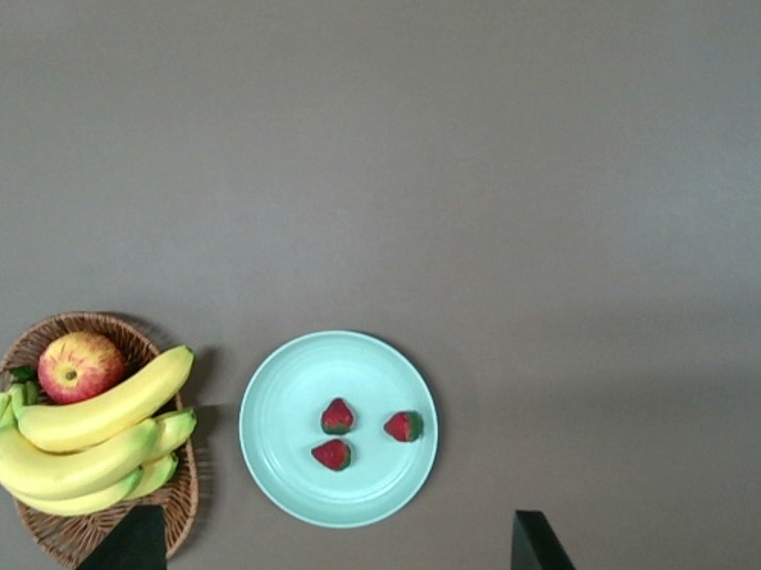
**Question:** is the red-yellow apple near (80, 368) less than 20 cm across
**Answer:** Yes.

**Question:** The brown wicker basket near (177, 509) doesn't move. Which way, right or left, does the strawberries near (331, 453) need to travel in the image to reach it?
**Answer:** Left.

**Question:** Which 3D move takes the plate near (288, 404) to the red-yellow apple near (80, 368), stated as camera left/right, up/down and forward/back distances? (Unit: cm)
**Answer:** Left 18.9 cm, up 4.1 cm and back 5.3 cm.

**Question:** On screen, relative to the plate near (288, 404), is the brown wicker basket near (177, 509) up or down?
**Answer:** Down.

